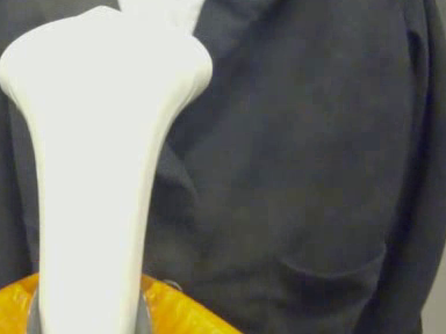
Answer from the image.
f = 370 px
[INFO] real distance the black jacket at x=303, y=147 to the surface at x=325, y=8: 121 mm
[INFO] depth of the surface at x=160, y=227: 315 mm
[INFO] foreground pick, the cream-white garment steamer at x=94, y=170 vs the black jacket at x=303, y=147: The cream-white garment steamer
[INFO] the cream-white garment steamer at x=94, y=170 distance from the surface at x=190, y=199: 185 mm
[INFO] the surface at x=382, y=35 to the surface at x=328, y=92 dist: 72 mm
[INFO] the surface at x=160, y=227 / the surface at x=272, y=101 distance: 149 mm
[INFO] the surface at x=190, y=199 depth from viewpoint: 302 mm
